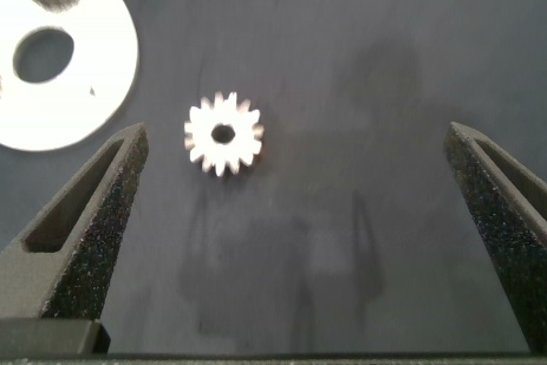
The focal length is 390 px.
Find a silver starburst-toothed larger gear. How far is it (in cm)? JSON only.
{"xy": [222, 128], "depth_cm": 24.8}
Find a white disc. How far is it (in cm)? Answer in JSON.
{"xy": [46, 115], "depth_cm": 27.2}
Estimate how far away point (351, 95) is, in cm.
27.1
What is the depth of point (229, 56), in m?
0.28
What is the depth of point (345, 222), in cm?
25.6
